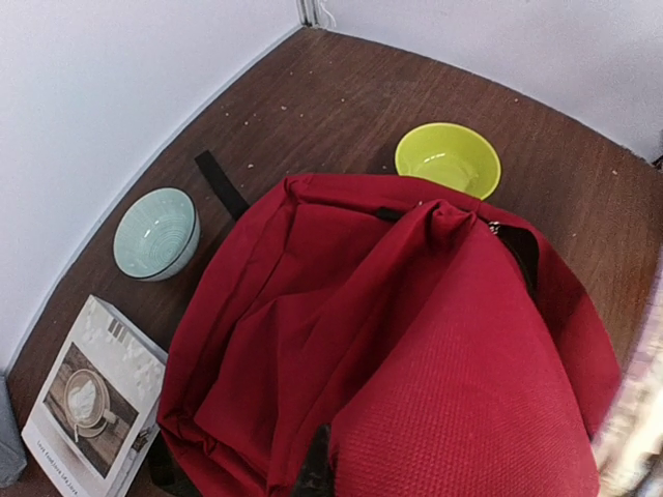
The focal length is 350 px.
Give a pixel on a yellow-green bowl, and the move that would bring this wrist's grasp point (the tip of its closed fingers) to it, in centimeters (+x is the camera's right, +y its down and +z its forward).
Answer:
[448, 157], offset (12.6, -17.3, 29.4)

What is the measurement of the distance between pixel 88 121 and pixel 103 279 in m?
0.22

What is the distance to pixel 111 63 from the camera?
349 mm

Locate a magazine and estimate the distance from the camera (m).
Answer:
[88,409], 0.285 m

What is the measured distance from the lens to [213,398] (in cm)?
26.0

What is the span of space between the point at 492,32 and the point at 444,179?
1.015 ft

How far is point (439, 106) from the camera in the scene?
44.6cm

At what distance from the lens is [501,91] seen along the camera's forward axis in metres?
0.45

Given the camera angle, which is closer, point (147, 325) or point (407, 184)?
point (407, 184)

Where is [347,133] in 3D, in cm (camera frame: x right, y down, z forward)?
(0.9, -16.6, 43.9)

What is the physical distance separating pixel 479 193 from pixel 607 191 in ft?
0.69

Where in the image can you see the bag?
(414, 342)

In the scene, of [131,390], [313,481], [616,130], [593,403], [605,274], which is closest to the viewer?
[313,481]

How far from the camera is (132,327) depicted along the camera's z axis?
0.35m

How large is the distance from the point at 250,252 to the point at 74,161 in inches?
12.54

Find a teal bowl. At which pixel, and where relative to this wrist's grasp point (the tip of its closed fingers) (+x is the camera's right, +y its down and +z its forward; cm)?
(155,233), offset (-22.1, -8.4, 28.3)

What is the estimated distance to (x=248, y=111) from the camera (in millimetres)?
482

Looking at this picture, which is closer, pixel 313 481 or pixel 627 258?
pixel 313 481

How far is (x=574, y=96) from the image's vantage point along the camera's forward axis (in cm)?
44.0

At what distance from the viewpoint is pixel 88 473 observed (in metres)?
0.26

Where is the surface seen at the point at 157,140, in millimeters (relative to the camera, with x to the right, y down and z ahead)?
(-290, -189, 481)
